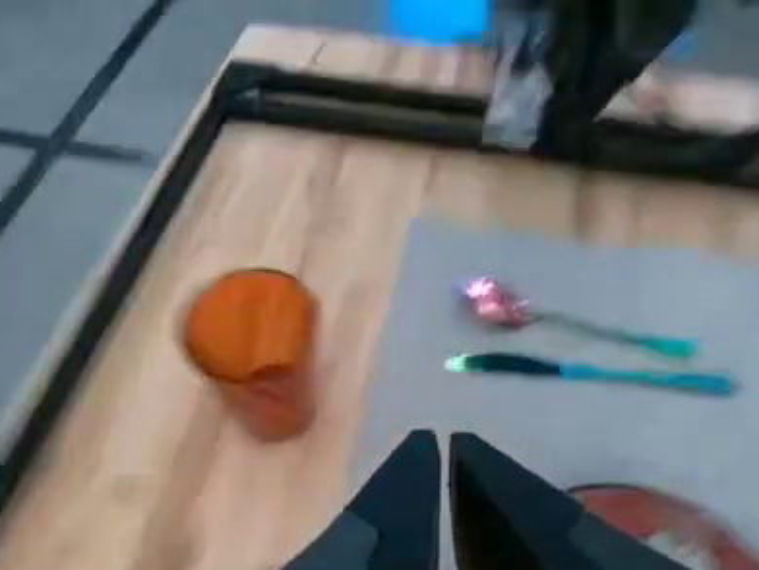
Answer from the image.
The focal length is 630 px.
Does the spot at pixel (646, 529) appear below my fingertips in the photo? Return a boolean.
True

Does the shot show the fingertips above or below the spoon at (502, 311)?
Below

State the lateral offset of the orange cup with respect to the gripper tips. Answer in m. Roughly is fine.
0.11 meters to the left

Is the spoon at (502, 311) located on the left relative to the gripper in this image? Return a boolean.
False

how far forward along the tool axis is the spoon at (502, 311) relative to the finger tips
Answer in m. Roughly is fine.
0.43 meters

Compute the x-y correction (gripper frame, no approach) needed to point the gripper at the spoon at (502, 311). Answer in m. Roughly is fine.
0.08 meters to the right, then 0.09 meters down

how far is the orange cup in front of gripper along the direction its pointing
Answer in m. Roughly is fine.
0.31 meters

